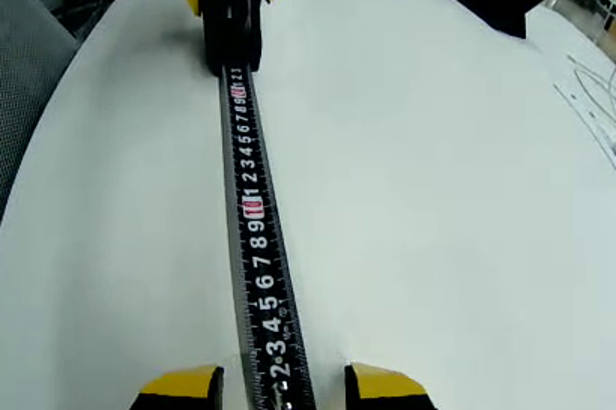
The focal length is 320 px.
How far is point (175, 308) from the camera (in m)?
0.14
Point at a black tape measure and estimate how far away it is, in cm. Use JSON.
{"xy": [272, 346], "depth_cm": 12.9}
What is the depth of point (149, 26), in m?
0.31
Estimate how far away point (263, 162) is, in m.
0.18
